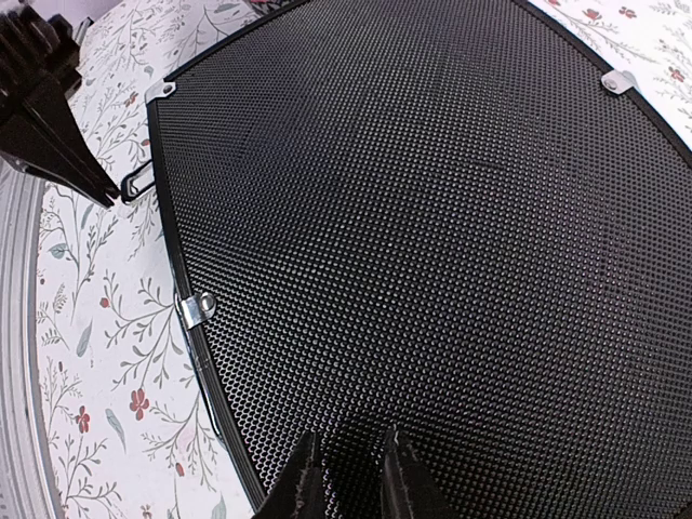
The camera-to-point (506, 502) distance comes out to 3.2 inches.
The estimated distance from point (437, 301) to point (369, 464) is 2.0 inches.
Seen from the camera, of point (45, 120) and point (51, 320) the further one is point (51, 320).
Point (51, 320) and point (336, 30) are 11.7 inches apart.
